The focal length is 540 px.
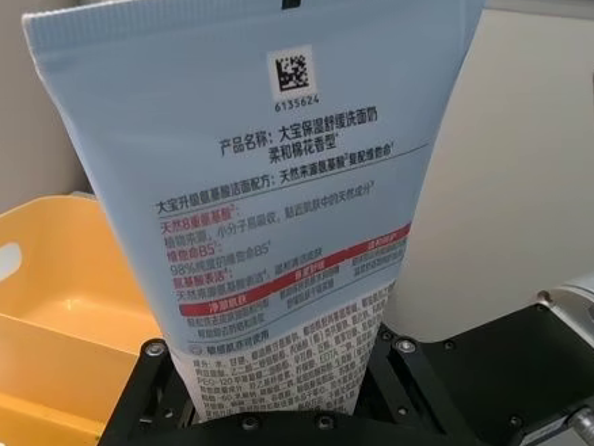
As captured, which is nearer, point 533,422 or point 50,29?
point 50,29

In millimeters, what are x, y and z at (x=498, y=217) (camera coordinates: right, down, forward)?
(241, -6, 660)

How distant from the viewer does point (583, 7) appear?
580 mm

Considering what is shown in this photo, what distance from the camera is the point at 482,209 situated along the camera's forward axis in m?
0.66

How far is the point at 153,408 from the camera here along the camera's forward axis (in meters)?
0.13

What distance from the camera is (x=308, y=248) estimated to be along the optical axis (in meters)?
0.10

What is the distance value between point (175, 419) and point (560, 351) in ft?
0.48

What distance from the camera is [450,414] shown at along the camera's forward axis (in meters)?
0.14

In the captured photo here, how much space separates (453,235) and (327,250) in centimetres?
60.5

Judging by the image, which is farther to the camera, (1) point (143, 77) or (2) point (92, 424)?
(2) point (92, 424)

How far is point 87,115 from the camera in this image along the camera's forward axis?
73 mm

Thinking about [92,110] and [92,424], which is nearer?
[92,110]

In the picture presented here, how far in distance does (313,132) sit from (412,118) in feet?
0.06

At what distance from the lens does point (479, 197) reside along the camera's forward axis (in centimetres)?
65.7

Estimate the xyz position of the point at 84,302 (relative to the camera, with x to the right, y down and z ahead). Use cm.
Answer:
(-21.2, 8.0, 51.8)

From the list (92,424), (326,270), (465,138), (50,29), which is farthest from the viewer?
(465,138)

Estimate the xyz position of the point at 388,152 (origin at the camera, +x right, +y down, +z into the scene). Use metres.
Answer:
(0.016, -0.012, 0.095)

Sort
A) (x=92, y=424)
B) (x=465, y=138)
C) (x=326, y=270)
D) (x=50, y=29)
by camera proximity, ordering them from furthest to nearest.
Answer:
(x=465, y=138) > (x=92, y=424) > (x=326, y=270) > (x=50, y=29)

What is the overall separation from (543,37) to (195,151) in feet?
2.02

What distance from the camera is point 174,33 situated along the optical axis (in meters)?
0.07

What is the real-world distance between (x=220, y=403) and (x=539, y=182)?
0.61 metres

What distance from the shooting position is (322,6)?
78 millimetres
